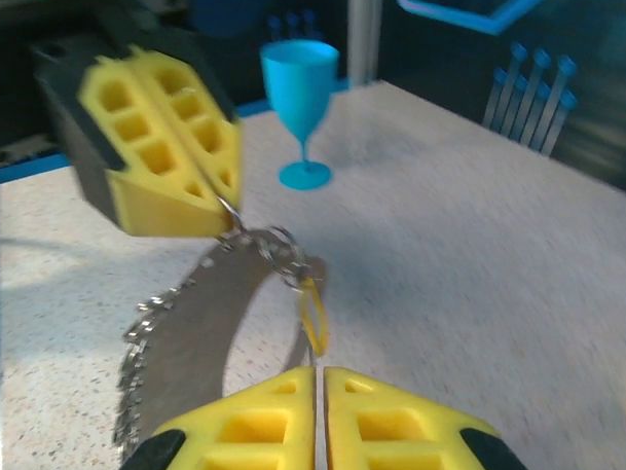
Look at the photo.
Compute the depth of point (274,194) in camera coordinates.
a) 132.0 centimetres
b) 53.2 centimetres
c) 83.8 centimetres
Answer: b
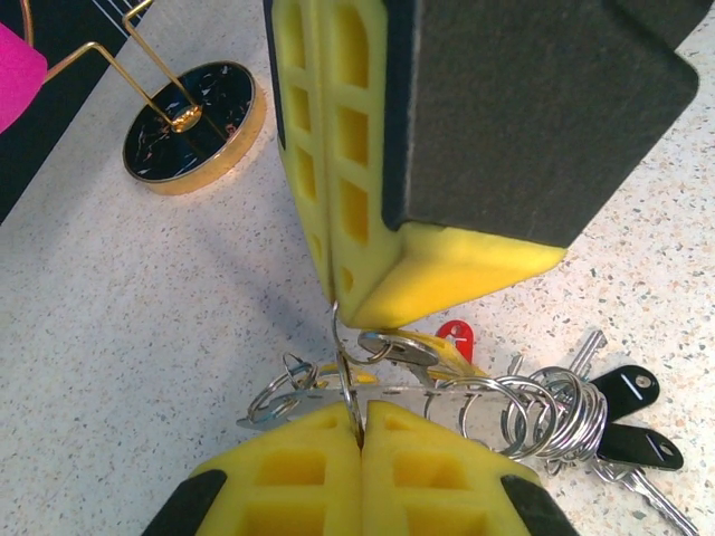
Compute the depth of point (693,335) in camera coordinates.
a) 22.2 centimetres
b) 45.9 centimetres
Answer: a
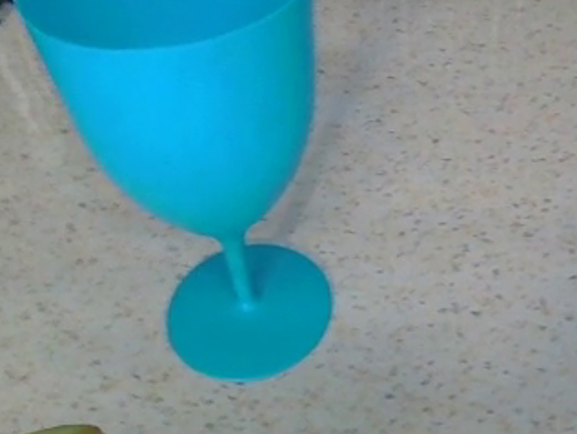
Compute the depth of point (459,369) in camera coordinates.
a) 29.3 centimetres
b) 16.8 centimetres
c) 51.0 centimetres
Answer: a
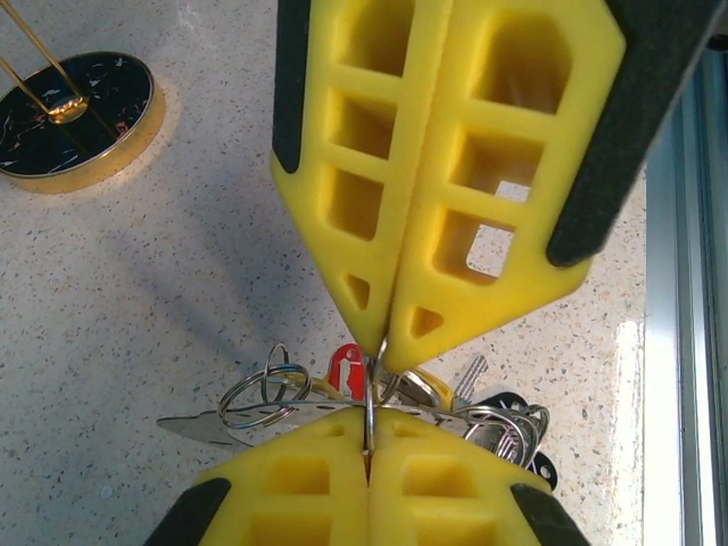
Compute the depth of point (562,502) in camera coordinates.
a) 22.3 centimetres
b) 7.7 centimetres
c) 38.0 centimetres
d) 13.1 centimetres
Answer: a
